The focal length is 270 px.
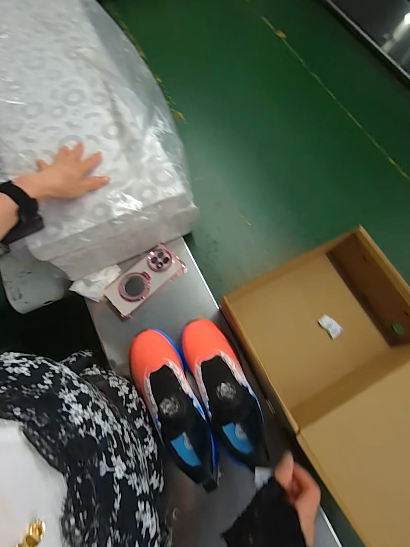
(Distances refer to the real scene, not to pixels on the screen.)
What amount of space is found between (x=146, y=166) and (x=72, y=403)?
417 millimetres

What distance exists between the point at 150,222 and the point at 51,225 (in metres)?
0.167

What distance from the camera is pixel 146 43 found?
114.9cm

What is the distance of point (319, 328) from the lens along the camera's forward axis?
565 millimetres

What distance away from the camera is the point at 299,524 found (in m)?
0.291

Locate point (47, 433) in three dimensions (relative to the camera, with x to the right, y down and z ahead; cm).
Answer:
(-11.7, 11.9, 20.2)

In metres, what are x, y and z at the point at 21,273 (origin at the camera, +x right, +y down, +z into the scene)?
(-0.425, 0.001, 0.629)

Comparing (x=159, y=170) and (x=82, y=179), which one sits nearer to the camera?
(x=82, y=179)

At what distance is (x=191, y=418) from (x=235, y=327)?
0.535ft

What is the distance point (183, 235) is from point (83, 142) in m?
0.266

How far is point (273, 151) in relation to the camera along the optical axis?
88.3 cm

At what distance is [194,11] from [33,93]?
2.823ft

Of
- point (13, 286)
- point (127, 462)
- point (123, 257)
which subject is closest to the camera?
point (127, 462)

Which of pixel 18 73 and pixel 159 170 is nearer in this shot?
pixel 159 170

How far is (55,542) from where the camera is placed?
0.516ft

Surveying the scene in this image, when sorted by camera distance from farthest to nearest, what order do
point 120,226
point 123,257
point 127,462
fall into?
point 123,257
point 120,226
point 127,462

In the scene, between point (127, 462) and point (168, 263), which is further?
point (168, 263)

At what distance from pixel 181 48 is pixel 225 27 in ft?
0.624

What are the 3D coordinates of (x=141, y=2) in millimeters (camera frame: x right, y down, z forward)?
(-234, -1006, 1004)

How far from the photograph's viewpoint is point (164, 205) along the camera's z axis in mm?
497

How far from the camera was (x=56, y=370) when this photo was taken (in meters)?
0.261

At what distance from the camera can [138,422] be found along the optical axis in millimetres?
402

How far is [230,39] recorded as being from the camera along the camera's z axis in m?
1.099
